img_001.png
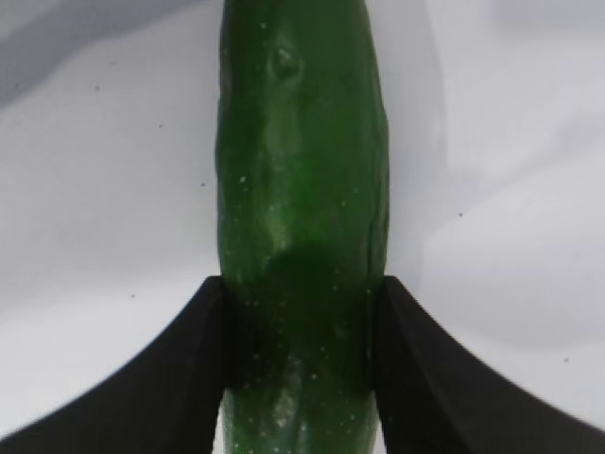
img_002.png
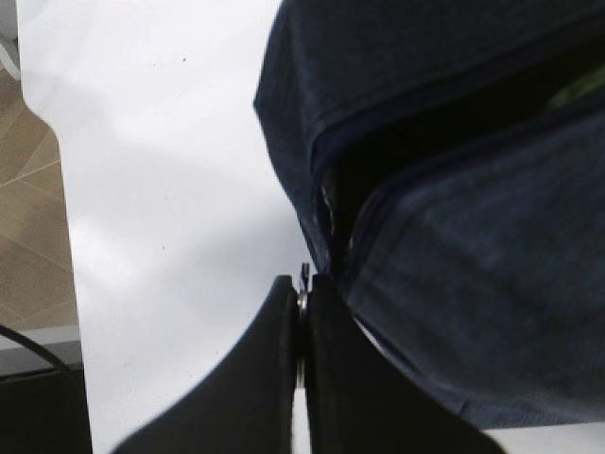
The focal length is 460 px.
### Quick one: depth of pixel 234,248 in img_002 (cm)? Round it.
29

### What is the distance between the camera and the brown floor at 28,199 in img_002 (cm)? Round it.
135

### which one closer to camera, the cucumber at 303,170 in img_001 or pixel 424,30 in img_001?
cucumber at 303,170 in img_001

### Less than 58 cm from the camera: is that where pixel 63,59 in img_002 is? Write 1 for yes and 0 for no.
1

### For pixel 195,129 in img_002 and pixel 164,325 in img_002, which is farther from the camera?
pixel 195,129 in img_002

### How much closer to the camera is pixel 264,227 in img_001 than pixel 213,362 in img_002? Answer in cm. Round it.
17

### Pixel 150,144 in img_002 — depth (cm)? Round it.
34

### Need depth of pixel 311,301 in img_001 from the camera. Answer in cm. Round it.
10

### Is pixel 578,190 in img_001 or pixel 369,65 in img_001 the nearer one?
pixel 369,65 in img_001

